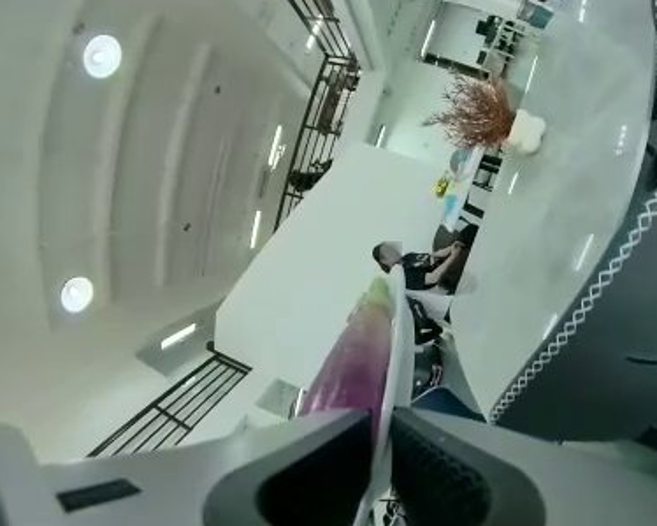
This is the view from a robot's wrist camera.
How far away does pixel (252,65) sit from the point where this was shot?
5.68 metres

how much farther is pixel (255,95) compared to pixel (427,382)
3.40 metres

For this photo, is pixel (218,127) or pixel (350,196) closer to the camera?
Pixel (350,196)

